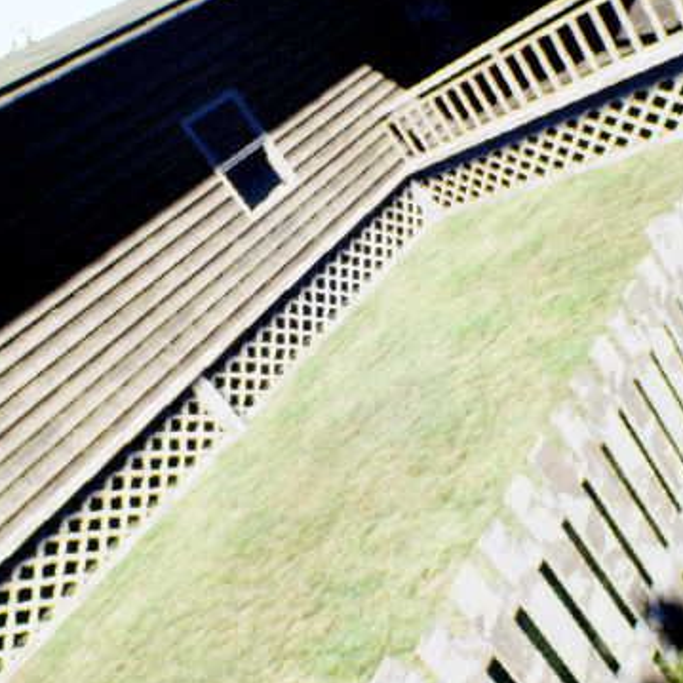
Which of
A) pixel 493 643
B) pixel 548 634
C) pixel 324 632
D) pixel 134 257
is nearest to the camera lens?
pixel 493 643

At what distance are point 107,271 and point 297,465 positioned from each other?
125 inches

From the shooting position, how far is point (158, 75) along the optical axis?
752cm

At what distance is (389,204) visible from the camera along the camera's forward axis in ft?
31.9

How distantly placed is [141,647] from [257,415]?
319 cm

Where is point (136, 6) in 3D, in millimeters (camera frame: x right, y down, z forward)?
(-3083, -5018, 8663)

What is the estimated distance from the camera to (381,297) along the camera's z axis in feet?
28.9

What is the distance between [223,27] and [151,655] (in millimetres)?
7512

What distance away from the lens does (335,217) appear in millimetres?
8981

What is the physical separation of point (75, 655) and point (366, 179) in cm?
709

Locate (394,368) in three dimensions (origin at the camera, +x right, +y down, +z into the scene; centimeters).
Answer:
(57, 27, 672)

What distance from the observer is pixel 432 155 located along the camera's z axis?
9.24m

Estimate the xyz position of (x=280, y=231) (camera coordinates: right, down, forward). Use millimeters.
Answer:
(-867, -1570, 8416)

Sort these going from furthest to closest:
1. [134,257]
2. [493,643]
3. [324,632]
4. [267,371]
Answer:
[267,371] → [134,257] → [324,632] → [493,643]

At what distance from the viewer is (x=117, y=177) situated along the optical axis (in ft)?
23.4

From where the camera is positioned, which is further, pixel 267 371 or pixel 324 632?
pixel 267 371

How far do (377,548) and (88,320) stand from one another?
4290 mm

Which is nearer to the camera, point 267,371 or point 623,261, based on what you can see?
point 623,261

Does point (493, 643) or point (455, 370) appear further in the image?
point (455, 370)

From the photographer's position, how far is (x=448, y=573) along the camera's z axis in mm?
3951

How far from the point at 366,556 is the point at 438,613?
34.9 inches

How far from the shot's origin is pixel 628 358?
108 inches

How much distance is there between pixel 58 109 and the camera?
267 inches
